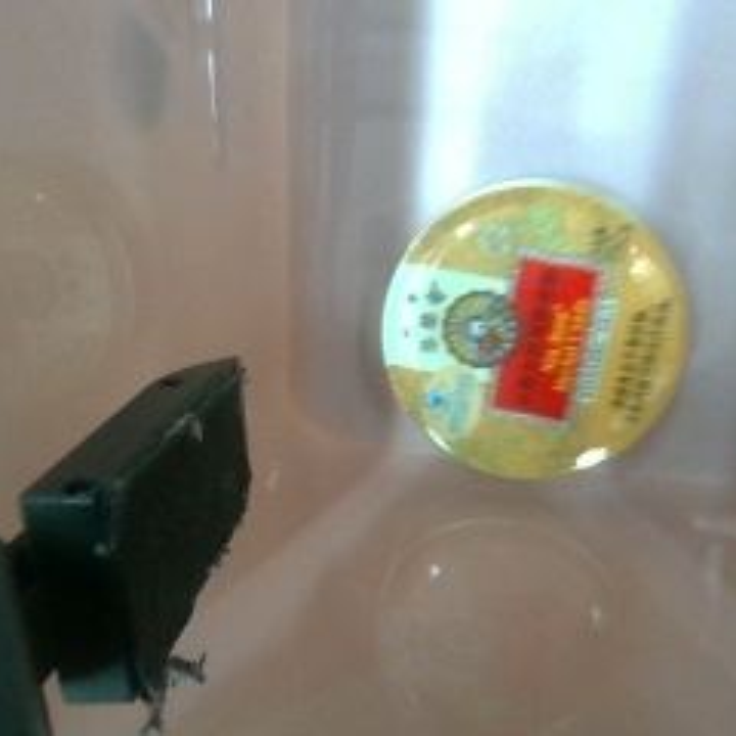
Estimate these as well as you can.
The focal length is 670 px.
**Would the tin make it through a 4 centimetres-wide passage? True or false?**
False.

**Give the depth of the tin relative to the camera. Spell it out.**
Fifteen centimetres.

